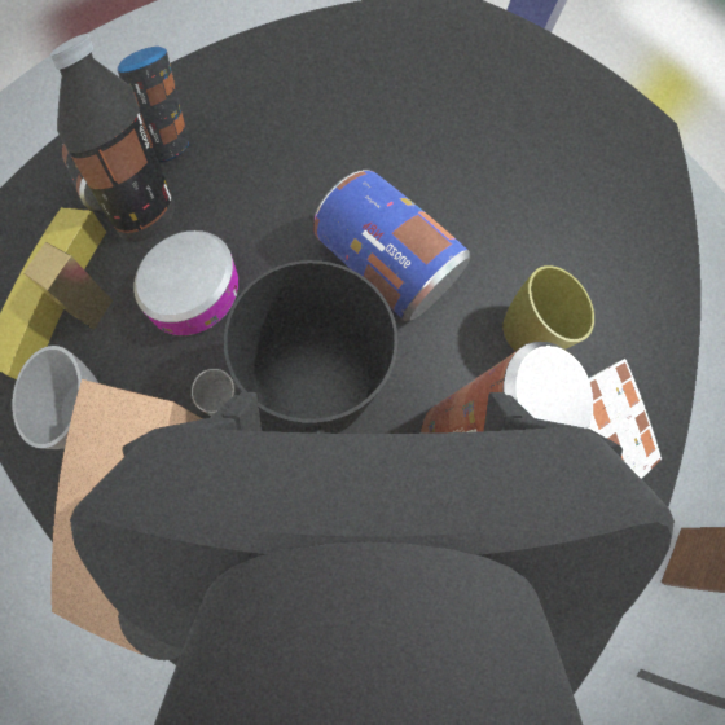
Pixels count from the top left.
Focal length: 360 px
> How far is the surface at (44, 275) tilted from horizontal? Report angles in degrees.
0
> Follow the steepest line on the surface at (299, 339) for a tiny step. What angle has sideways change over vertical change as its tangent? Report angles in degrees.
90
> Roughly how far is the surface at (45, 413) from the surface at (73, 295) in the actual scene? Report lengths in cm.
9.9
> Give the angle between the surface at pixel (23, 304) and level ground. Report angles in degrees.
0
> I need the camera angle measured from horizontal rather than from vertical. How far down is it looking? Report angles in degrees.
70
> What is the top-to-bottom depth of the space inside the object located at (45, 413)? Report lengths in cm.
5.2
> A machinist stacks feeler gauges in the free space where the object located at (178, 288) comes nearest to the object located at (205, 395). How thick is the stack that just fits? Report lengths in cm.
4.3
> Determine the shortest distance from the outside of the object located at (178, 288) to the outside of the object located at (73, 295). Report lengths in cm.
3.8
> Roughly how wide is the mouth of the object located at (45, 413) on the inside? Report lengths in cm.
6.9
